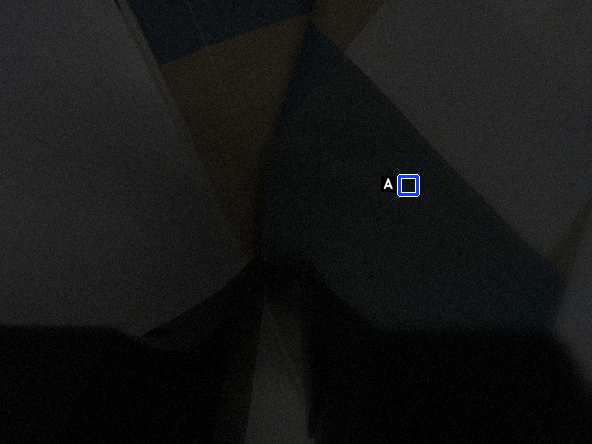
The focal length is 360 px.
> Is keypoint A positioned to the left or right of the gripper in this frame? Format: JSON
{"answer": "right"}
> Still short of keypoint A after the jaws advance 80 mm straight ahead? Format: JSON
{"answer": false}
